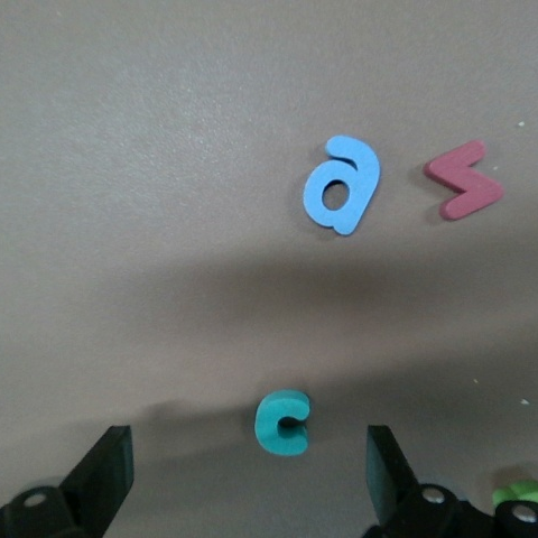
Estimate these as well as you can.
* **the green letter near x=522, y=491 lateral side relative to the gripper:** right
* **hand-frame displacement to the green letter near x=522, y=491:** right by 11.4 cm, down by 3.1 cm and forward by 1.4 cm
